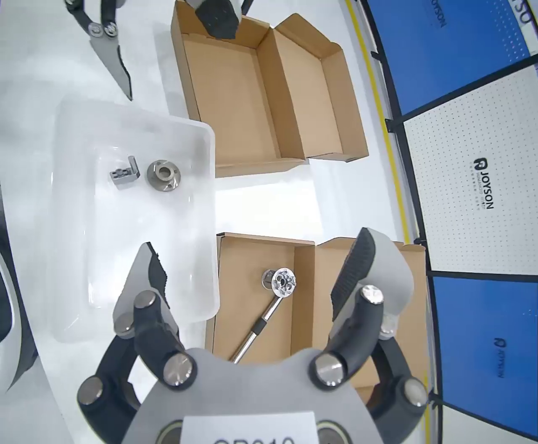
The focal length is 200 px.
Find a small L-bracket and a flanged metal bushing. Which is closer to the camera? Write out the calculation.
Small L-bracket: pixel (123, 174), depth ~ 31.9 cm
Flanged metal bushing: pixel (163, 176), depth ~ 35.3 cm
Depths: 31.9 < 35.3
Closer: small L-bracket
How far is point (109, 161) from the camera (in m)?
0.323
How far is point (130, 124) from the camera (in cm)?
30.6
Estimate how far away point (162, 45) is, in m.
0.377
